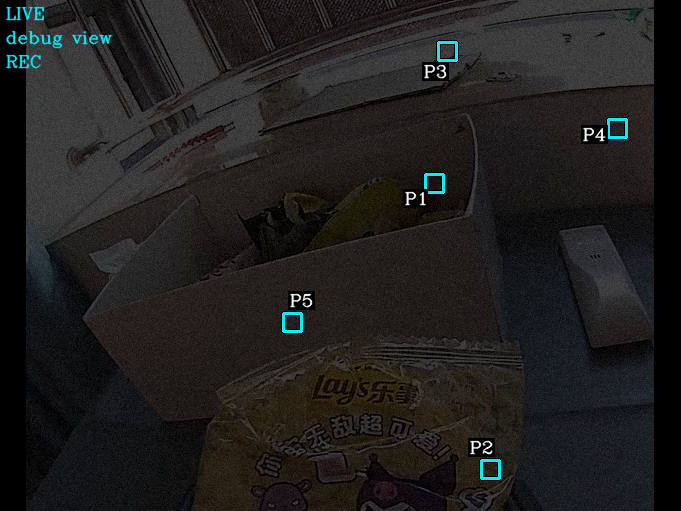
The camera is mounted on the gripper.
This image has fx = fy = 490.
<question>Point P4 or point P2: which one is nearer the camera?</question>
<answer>point P2</answer>
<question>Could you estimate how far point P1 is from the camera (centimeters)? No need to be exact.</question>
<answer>~43 cm</answer>
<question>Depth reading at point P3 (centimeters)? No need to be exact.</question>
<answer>~76 cm</answer>
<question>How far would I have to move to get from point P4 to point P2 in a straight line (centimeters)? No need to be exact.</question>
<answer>~41 cm</answer>
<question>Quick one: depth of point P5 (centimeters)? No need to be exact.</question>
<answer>~29 cm</answer>
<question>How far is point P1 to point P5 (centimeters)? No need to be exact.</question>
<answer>~21 cm</answer>
